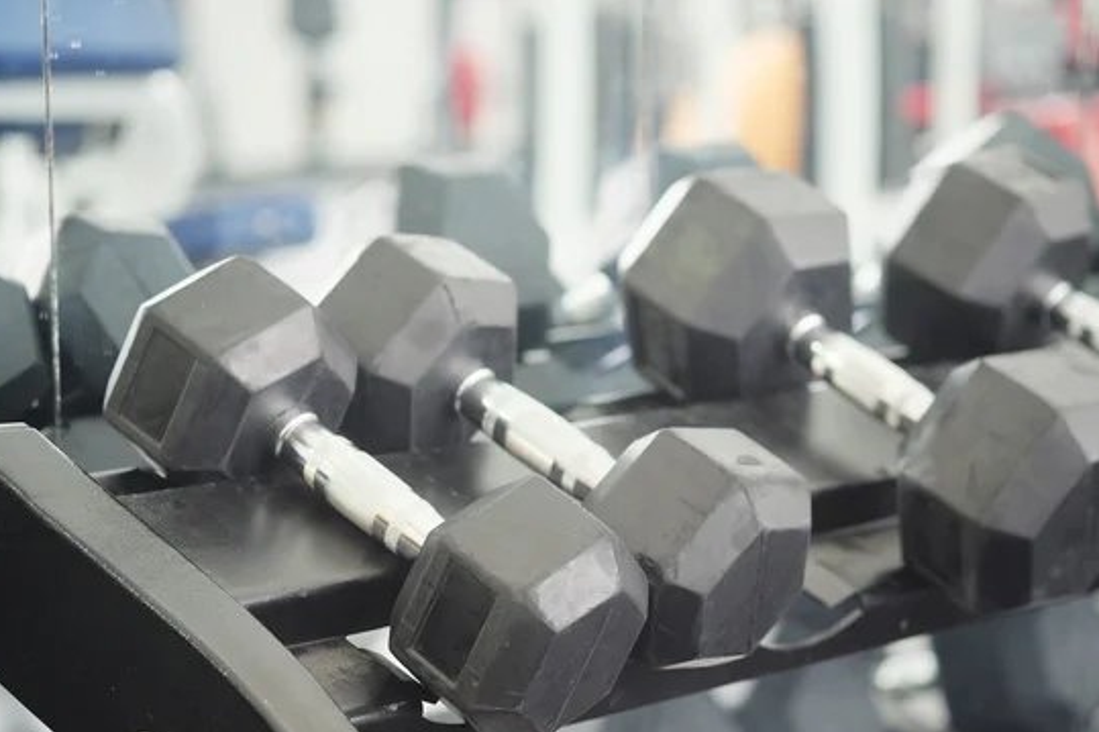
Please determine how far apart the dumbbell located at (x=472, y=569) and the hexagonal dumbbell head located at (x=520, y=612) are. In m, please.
0.04
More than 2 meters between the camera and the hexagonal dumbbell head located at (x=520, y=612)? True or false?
false
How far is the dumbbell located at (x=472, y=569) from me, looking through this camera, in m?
1.27
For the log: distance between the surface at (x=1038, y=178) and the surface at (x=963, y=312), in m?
0.10
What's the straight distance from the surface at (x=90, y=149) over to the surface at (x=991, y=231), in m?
0.59
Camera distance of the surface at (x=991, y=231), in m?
1.59
